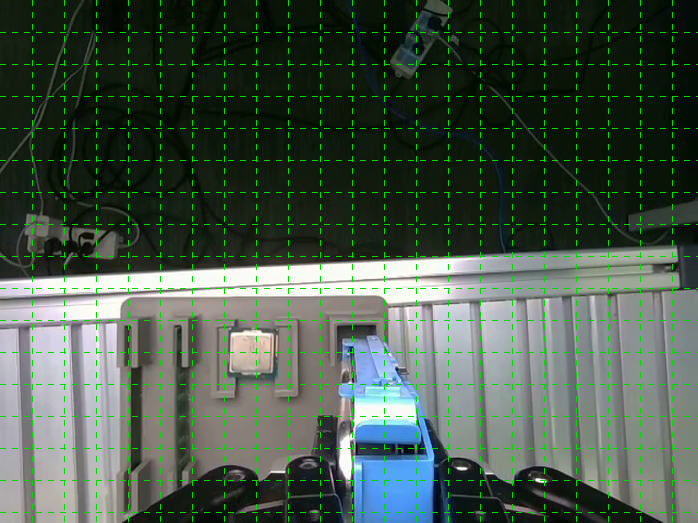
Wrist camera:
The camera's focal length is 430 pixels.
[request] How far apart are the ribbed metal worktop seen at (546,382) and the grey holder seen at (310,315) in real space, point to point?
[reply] Around 8 inches.
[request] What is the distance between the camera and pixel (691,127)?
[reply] Around 50 inches.
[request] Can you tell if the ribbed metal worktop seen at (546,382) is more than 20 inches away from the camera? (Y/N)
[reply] N.
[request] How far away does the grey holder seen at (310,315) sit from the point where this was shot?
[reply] Around 13 inches.
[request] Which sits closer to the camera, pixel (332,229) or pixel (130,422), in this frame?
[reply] Pixel (130,422).
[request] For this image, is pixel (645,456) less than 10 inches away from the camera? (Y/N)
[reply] N.
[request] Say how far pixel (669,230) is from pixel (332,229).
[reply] Around 38 inches.
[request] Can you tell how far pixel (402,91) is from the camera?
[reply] Around 48 inches.
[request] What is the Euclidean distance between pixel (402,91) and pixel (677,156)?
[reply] Around 33 inches.
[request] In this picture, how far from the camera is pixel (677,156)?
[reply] Around 50 inches.
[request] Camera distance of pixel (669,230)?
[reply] Around 49 inches.
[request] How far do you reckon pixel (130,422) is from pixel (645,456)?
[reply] Around 16 inches.
